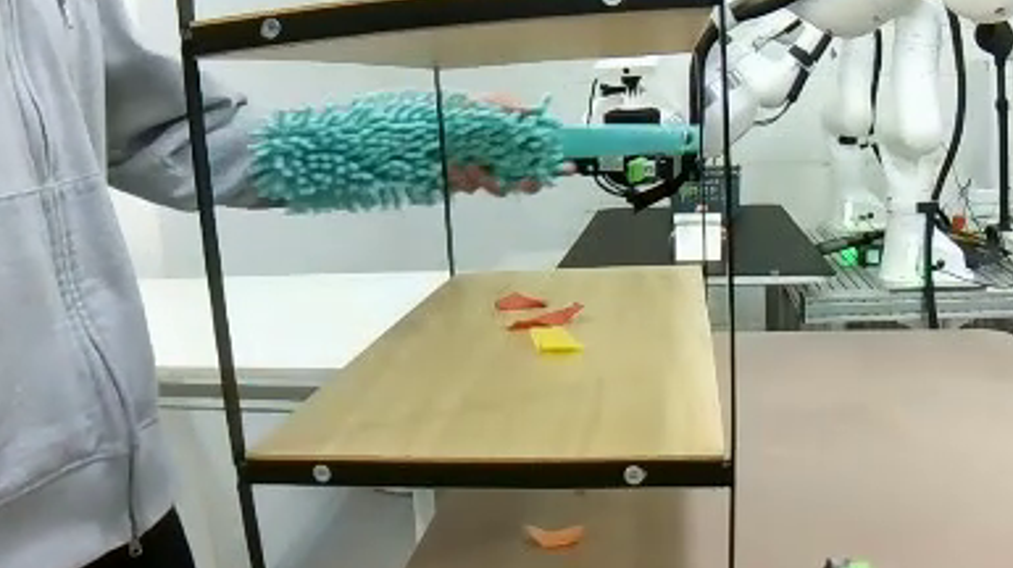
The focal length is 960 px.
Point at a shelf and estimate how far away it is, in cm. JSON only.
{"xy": [506, 398], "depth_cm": 43.6}
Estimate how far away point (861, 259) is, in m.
2.246
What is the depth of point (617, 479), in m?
0.355
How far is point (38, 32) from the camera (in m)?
0.566
